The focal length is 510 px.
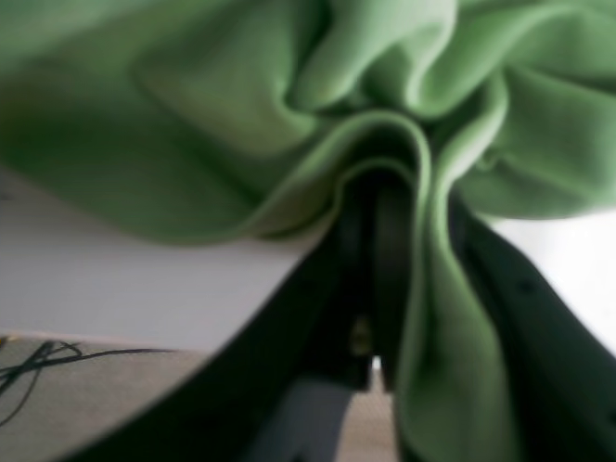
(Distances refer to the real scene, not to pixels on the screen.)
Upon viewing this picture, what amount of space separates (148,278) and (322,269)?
0.06 meters

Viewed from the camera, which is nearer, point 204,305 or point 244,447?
point 244,447

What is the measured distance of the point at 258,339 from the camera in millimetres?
75

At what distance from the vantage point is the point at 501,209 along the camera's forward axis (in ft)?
0.36

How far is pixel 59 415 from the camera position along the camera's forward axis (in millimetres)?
1073

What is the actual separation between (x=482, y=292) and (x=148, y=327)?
88 millimetres

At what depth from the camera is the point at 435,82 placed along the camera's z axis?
101 millimetres

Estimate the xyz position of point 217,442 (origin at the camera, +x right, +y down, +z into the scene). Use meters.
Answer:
(-0.009, 0.023, 0.058)

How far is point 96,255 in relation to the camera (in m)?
0.13

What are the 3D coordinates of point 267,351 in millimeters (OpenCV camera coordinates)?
(-5, 17, 72)

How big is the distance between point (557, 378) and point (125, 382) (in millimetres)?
1099

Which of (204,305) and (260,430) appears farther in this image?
(204,305)

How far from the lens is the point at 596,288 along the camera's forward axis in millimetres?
127

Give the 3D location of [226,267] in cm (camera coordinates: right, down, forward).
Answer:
(-1.9, 0.9, 13.0)

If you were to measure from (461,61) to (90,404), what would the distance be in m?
1.12

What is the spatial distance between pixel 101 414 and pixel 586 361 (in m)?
1.15

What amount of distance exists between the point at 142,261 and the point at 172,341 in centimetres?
2.4

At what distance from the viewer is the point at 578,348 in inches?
2.50

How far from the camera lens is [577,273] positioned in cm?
12.5

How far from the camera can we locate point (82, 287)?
0.434 ft
